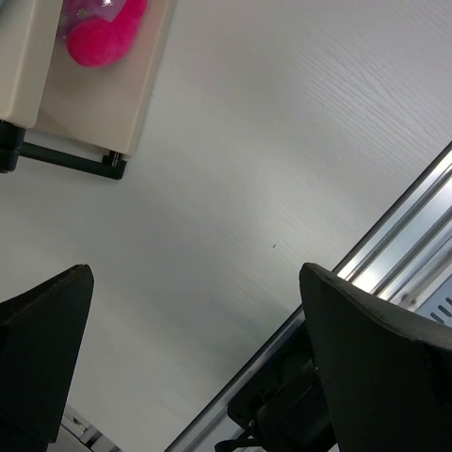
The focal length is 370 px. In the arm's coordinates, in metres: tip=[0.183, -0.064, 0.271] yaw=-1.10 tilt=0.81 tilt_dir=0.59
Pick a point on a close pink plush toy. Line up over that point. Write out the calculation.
Close pink plush toy: at (98, 28)
Where the gripper would land: (226, 228)
Offset right in the picture ≈ -0.105 m
Offset up in the picture ≈ 0.178 m
Picture right, in the arm's axes = (cos(yaw), sin(yaw)) = (cos(-1.10), sin(-1.10)) = (0.454, -0.891)
Picture up, in the arm's axes = (-sin(yaw), cos(yaw)) = (0.891, 0.454)
Move = offset right · picture right + offset up · picture up = -0.105 · (0.454, -0.891) + 0.178 · (0.891, 0.454) = (0.111, 0.174) m
New position = tip + move = (0.183, -0.064) + (0.111, 0.174) = (0.294, 0.110) m
Distance to move = √(0.111² + 0.174²) = 0.206 m
Lined up already (within 0.02 m)? 0.206 ≥ 0.02, so no
